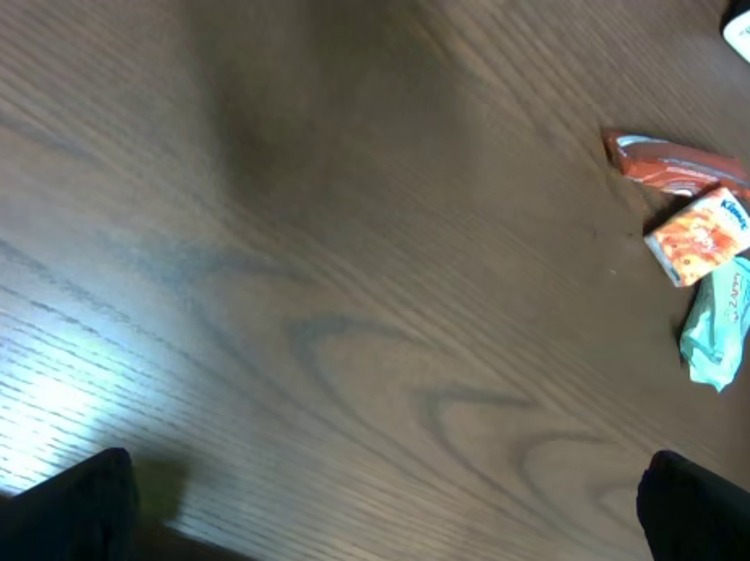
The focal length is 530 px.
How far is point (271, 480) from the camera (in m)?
0.36
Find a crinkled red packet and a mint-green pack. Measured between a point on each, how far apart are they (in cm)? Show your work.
Crinkled red packet: pixel (677, 169), depth ≈ 41.6 cm
Mint-green pack: pixel (719, 318), depth ≈ 44.2 cm
Offset in the image plane ≈ 13.0 cm
Depth offset = 44.2 - 41.6 = 2.6 cm
Straight-line distance = √(offset in the image plane² + depth offset²) = √(13.0² + 2.6²) = 13.3 cm
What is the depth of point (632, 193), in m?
0.44
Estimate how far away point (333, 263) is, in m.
0.35
